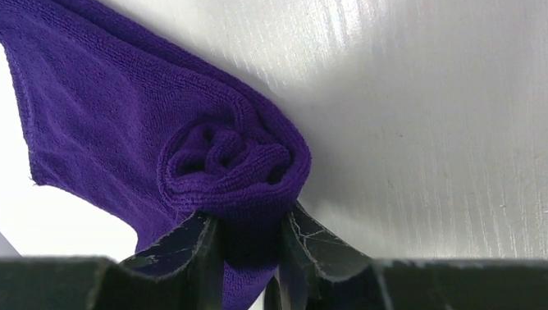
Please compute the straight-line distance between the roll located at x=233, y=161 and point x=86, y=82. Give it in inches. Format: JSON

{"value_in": 3.8}

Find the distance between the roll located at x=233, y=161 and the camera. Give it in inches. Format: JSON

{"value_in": 5.2}

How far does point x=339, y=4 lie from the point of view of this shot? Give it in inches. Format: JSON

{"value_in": 4.0}

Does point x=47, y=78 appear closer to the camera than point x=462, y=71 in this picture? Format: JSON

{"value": false}

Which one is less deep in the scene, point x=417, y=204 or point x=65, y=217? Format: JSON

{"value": "point x=417, y=204"}

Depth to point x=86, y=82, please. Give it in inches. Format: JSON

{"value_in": 6.8}

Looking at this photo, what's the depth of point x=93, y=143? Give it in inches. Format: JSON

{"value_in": 7.8}

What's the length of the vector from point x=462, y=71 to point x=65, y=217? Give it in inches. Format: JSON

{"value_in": 14.3}

